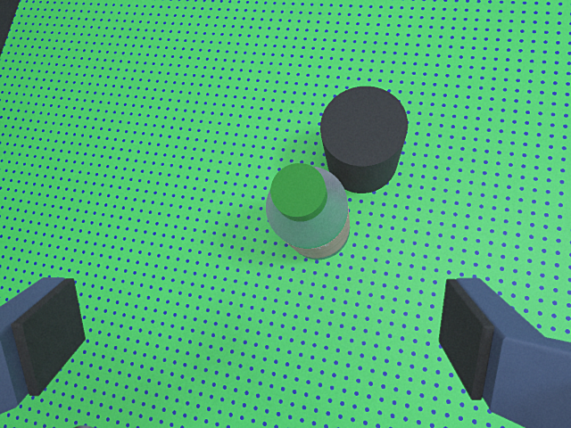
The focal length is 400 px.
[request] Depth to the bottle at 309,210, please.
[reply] 20.9 centimetres
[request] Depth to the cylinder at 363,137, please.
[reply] 26.3 centimetres
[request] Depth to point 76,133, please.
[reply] 38.7 centimetres
